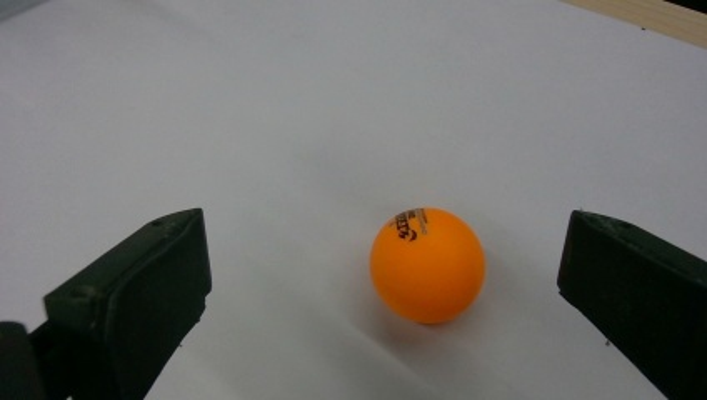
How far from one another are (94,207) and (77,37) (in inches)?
5.52

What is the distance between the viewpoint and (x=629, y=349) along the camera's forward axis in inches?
2.84

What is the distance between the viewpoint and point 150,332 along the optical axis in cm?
6.3

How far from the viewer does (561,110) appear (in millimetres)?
195

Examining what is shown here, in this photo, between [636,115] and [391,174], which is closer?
[391,174]

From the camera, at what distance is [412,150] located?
0.182 m

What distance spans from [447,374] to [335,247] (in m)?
0.064

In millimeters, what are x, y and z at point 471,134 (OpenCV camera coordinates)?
(61, -34, 187)

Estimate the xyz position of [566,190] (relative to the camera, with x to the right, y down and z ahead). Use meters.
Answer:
(0.100, -0.004, 0.170)

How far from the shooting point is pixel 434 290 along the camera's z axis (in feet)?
0.369

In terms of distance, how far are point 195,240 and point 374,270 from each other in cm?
6.6

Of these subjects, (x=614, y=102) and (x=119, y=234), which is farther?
(x=614, y=102)

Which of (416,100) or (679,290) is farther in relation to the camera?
(416,100)

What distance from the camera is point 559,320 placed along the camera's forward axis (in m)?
0.139

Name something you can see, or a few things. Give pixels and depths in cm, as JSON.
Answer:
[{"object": "white table", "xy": [292, 100], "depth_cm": 20.1}, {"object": "orange ball", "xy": [427, 265], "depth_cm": 11.2}]

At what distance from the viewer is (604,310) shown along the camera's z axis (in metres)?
0.077

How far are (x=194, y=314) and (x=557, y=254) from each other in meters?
0.143

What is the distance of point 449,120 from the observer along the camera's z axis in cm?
19.2
